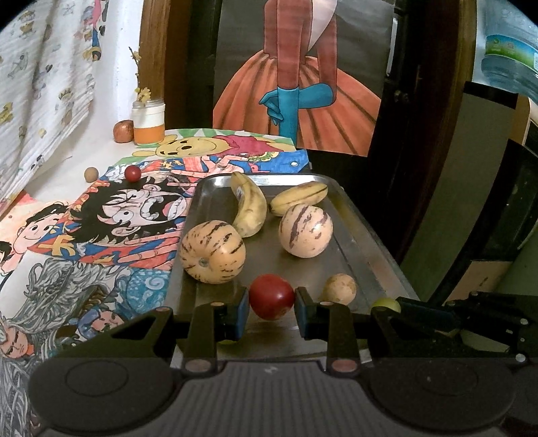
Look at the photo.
How wide does the round tan fruit at pixel (212, 249) measure? Use centimeters.
Around 5.2 cm.
How far is the round red fruit at pixel (271, 296) from where the picture was taken? Use centimeters.
Around 13.7 cm.
Please tell me whether the round tan fruit at pixel (212, 249) or the metal tray at pixel (355, 252) is farther from the camera.
The metal tray.
